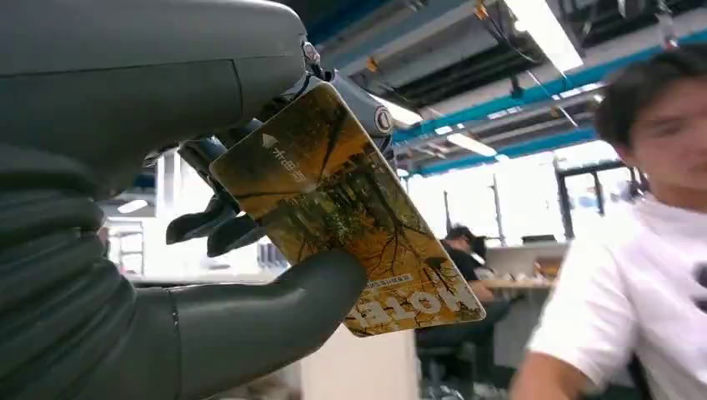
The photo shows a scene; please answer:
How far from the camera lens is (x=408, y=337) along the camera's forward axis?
1.535ft
